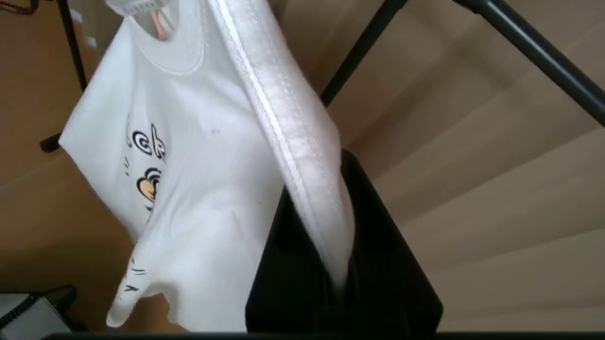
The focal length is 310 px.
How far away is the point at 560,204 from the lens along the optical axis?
1.960 feet

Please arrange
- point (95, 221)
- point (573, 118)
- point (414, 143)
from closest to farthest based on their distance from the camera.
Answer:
point (573, 118) < point (414, 143) < point (95, 221)

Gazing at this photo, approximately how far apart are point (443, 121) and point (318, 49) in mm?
337

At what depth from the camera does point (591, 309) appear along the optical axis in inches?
27.45

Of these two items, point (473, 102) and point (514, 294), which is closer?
point (473, 102)

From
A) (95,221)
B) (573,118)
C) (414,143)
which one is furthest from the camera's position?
(95,221)

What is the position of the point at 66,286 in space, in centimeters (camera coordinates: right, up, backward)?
(-71.8, -35.6, -92.7)

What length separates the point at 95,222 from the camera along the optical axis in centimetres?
106.1

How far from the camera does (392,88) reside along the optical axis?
0.671 meters

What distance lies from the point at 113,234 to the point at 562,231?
1.295m

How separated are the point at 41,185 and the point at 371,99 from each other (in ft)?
3.698

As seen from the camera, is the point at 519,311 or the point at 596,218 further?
the point at 519,311

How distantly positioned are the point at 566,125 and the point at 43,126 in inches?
60.77

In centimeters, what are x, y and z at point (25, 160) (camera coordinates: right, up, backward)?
(-95.9, 3.9, -105.2)

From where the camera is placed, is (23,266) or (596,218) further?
(23,266)

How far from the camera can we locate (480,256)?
808 mm

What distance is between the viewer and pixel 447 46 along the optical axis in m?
0.554

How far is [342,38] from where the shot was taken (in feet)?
2.217

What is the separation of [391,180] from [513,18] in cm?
60.5

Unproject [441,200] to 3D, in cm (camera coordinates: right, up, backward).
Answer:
(36.5, -7.6, -77.8)

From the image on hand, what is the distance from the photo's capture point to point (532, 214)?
64.7cm

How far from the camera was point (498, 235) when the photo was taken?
28.84 inches

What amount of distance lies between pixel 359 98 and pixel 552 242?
532 millimetres
